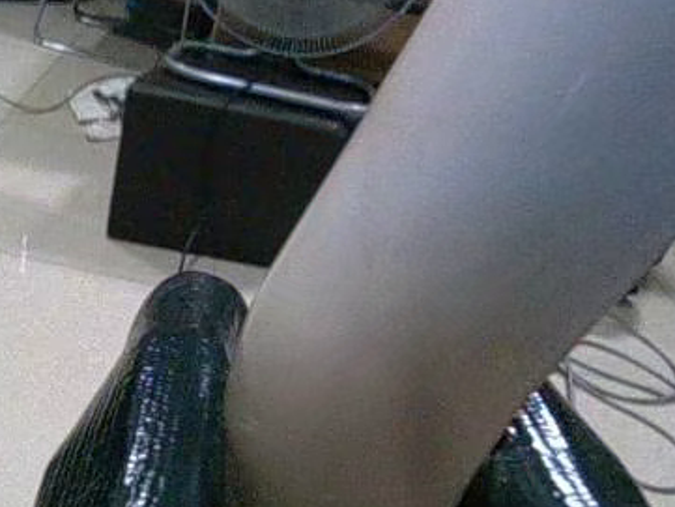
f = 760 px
Distance from camera: which is greater, the spot at pixel (253, 406) or the spot at pixel (174, 90)?
The spot at pixel (174, 90)
The spot at pixel (247, 373) is how far from the camera? No need to be exact.
About 62mm
How do the spot at pixel (337, 440) and the spot at pixel (212, 86) compare, which is closer to the camera?
The spot at pixel (337, 440)
Find the distance between the spot at pixel (178, 53) and the camera. No need to be exact.
About 1251mm
What is the distance between the camera and the spot at pixel (258, 101)? No need to be exact.
About 1191mm
